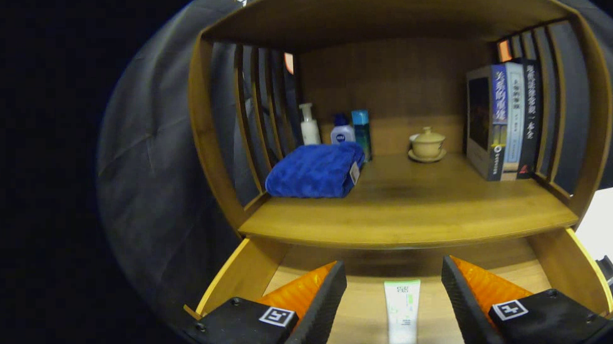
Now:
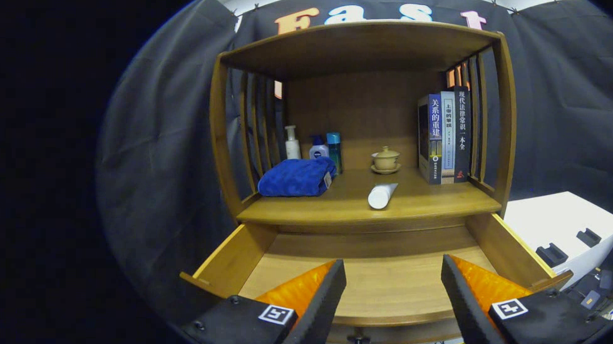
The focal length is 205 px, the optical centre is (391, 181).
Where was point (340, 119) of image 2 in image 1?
[368, 94]
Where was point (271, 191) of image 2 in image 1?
[281, 192]
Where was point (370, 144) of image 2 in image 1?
[407, 123]
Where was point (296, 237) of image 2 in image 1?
hidden
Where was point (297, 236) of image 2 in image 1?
hidden
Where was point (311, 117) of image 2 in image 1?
[331, 93]
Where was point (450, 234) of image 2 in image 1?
[505, 243]
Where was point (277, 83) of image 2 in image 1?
[288, 55]
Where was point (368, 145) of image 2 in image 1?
[404, 125]
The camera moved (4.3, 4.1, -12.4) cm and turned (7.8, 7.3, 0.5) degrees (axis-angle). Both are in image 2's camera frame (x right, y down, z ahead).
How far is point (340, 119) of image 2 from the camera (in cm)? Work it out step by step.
In image 1: (368, 94)
Lens distortion: too large to triangulate
Depth ≈ 63.7 cm
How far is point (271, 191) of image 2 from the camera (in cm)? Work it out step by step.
In image 1: (281, 192)
Lens distortion: too large to triangulate
Depth ≈ 43.6 cm
